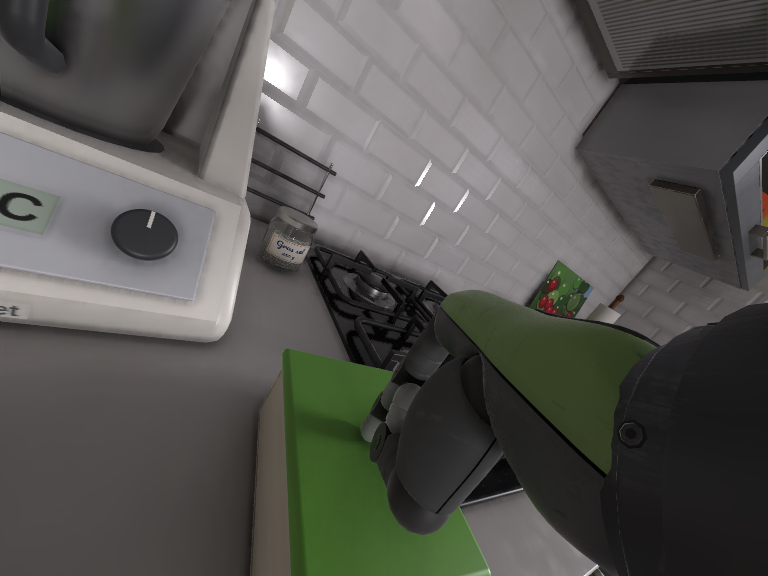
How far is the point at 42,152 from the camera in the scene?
0.185 m

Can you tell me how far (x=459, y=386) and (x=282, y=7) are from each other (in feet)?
2.056

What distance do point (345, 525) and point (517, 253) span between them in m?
1.012

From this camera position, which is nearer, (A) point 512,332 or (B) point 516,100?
(A) point 512,332

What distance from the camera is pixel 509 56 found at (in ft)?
2.081

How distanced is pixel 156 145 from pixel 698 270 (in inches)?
69.59

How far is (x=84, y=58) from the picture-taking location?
0.200m

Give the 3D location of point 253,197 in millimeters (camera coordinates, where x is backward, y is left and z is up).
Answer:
(-575, 259, 180)

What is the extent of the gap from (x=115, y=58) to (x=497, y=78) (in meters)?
0.699

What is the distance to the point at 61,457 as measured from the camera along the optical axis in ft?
0.462

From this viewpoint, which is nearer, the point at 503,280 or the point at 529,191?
the point at 529,191

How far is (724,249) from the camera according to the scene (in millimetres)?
892

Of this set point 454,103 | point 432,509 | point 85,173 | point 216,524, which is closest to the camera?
point 432,509

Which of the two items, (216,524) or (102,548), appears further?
(216,524)

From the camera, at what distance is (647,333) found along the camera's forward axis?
1.353m

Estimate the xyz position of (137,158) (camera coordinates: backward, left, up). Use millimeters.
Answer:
(-235, 201, 105)

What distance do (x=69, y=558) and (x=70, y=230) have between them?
6.98 inches

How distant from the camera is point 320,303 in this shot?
0.427 meters

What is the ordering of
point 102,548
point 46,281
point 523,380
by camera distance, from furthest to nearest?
point 46,281
point 102,548
point 523,380

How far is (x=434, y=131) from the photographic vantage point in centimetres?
65.3

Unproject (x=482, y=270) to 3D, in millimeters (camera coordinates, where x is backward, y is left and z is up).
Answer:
(-962, -328, 58)

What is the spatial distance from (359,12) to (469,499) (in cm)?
70.6

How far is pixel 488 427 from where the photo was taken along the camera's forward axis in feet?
0.258
